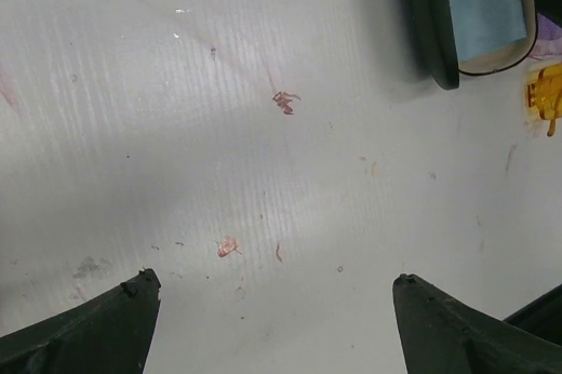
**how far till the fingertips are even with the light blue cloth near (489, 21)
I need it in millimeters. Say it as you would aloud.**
Two hundred nineteen millimetres

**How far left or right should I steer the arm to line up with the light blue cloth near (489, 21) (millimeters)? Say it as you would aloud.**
One hundred forty-two millimetres right

